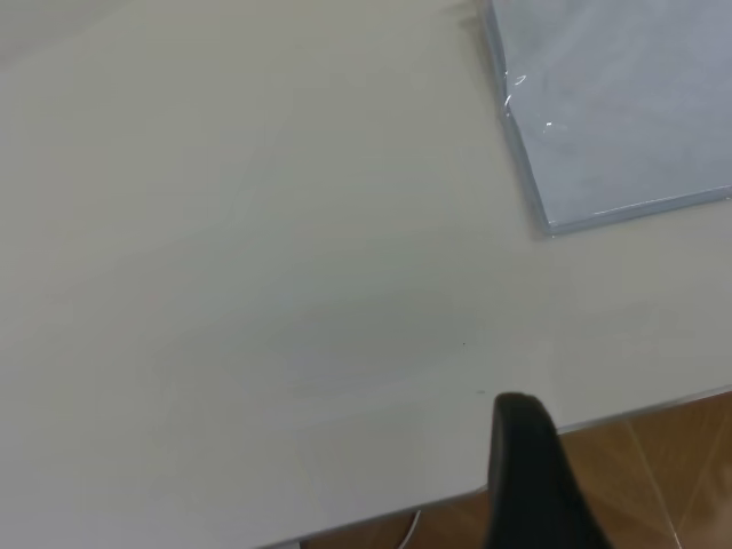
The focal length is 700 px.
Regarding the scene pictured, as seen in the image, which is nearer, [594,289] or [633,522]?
[594,289]

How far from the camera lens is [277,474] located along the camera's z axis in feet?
1.540

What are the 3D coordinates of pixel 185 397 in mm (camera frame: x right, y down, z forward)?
(-133, 81, 496)

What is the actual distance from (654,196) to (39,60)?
1.776ft

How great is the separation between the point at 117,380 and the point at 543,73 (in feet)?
1.349

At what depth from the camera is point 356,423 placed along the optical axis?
0.479 m

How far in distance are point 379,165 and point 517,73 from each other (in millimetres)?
140

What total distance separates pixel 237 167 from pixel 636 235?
0.314 m

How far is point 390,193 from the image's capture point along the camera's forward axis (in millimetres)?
550

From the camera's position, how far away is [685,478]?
1293 mm

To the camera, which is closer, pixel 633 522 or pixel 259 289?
pixel 259 289

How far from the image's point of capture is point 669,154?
1.775 ft

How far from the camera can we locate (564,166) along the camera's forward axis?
0.545 m

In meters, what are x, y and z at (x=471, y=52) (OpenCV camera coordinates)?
(0.083, -0.197, 0.599)

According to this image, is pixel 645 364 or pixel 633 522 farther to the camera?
pixel 633 522

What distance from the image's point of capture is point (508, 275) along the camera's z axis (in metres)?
0.514

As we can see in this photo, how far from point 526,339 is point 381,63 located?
0.893 ft

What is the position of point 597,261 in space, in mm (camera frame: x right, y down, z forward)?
(163, -16, 513)

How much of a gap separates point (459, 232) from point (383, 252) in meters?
0.059

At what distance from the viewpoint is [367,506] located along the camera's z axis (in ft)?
1.498

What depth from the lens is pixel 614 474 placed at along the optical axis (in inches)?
51.34
